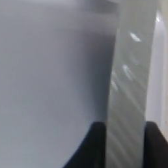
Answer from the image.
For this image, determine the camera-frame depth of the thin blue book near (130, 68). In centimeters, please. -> 9.1 centimeters
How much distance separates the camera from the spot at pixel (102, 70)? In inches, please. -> 11.4 inches
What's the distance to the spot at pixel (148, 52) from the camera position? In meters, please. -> 0.092 meters
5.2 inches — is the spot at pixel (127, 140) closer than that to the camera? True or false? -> true
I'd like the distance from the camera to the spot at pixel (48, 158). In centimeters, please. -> 26.0 centimeters
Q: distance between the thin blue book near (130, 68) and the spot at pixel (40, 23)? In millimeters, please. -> 168 millimeters
